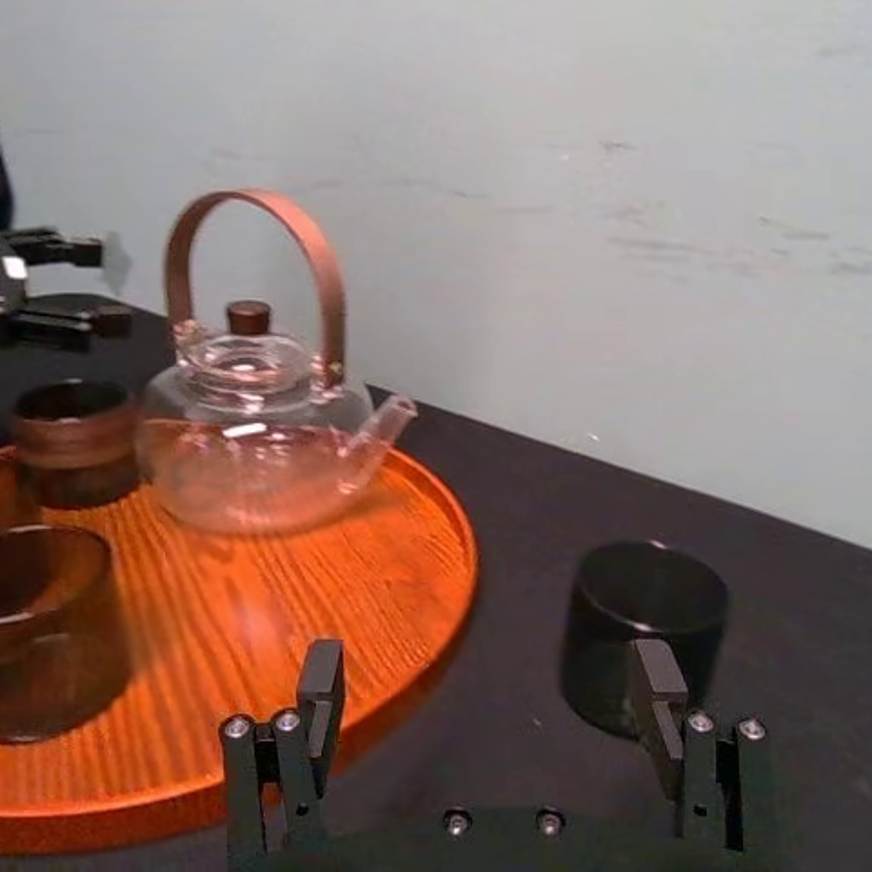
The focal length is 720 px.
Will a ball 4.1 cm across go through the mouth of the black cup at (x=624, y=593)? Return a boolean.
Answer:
true
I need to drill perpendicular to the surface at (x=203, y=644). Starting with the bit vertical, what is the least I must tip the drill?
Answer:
1 deg
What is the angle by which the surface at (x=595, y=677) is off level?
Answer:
90 deg
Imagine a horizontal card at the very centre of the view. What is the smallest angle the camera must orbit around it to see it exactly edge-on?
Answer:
24 deg
